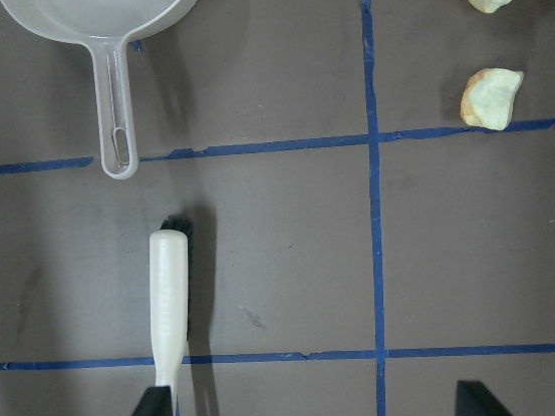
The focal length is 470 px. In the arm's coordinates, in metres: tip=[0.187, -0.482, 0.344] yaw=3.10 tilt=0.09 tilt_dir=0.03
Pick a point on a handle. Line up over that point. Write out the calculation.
Handle: at (118, 153)
Going straight down, the gripper lands at: (317, 241)
Error right in the image ≈ -0.184 m
Error up in the image ≈ 0.096 m
Image right, in the arm's axes = (cos(yaw), sin(yaw)) = (cos(3.10), sin(3.10)) = (-0.999, 0.042)
Image up, in the arm's axes = (-sin(yaw), cos(yaw)) = (-0.042, -0.999)
Move = error right · image right + error up · image up = -0.184 · (-0.999, 0.042) + 0.096 · (-0.042, -0.999) = (0.180, -0.104) m
New position = tip + move = (0.187, -0.482) + (0.180, -0.104) = (0.367, -0.586) m
Length of the move = √(0.180² + (-0.104)²) = 0.208 m
Lined up before the move (within 0.02 m)? 0.208 ≥ 0.02, so no
